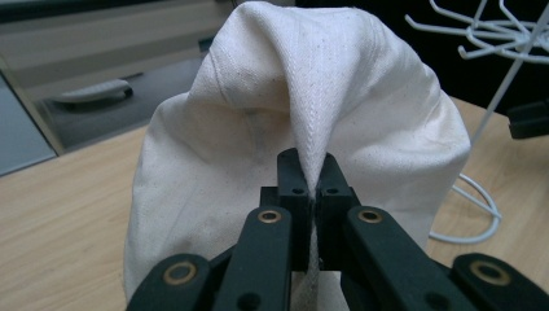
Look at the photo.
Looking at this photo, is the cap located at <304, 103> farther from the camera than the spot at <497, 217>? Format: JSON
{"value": false}

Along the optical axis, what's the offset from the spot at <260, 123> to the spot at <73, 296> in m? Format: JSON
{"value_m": 0.114}

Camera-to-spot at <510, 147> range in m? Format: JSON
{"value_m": 0.450}

